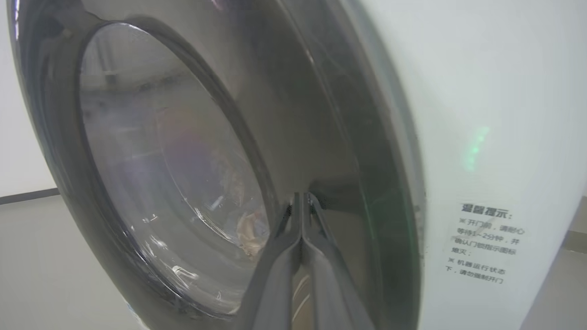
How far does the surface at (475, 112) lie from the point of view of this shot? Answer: I'd estimate 4.0 inches.
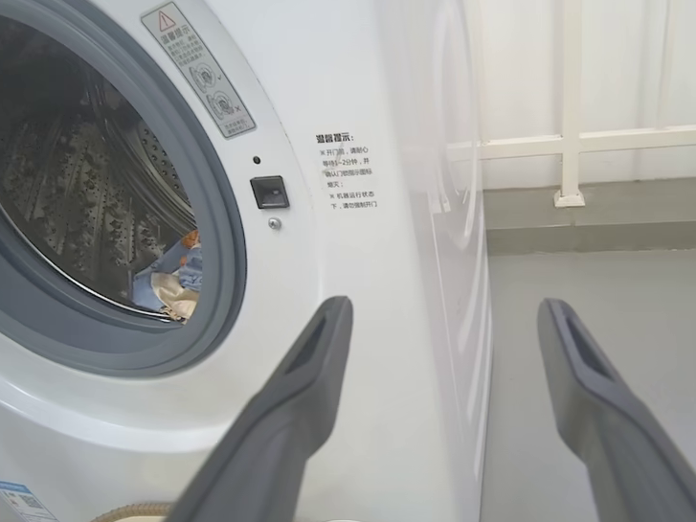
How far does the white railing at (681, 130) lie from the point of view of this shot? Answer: I'd estimate 32.5 inches.
